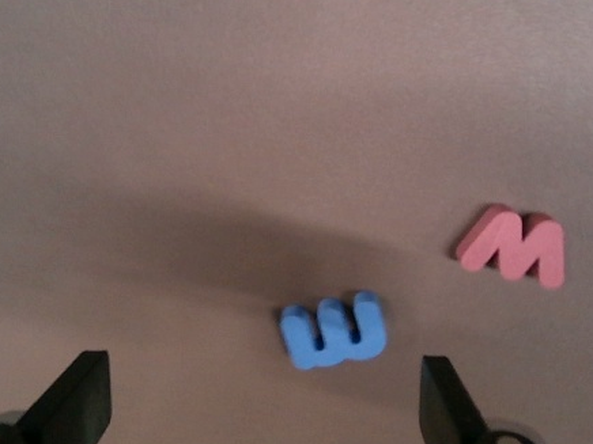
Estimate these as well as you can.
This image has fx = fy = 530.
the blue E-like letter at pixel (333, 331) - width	0.026 m.
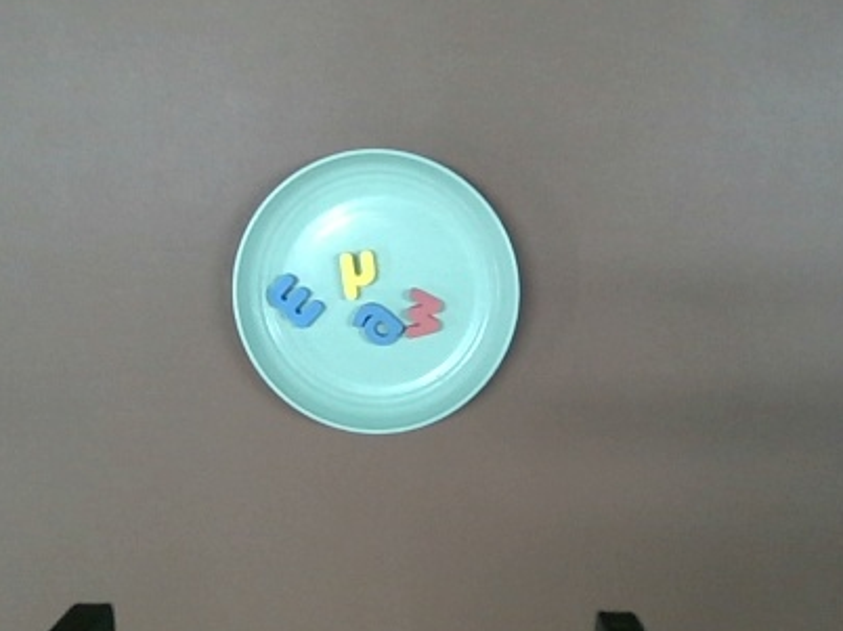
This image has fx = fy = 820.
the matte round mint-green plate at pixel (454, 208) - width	0.202 m.
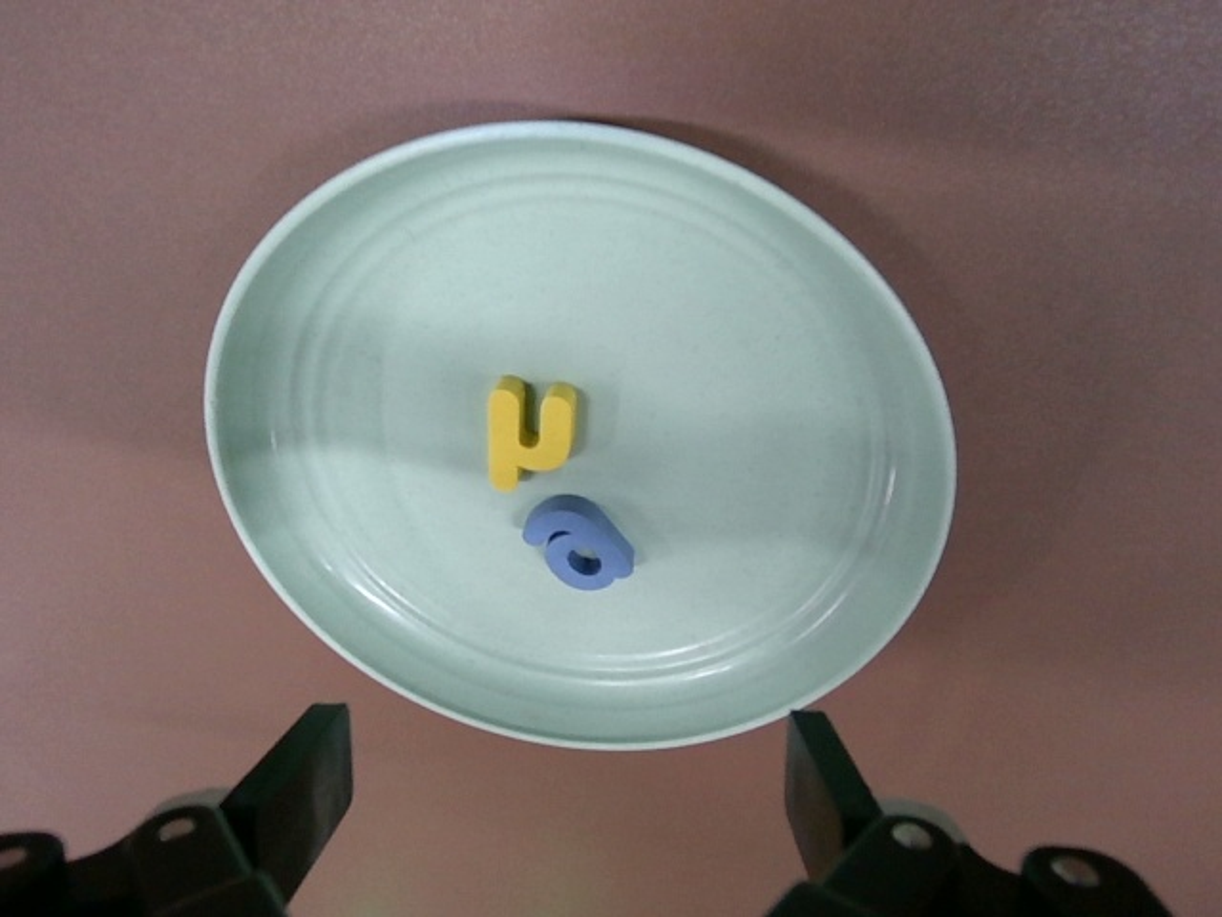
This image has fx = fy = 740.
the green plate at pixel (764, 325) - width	0.191 m.
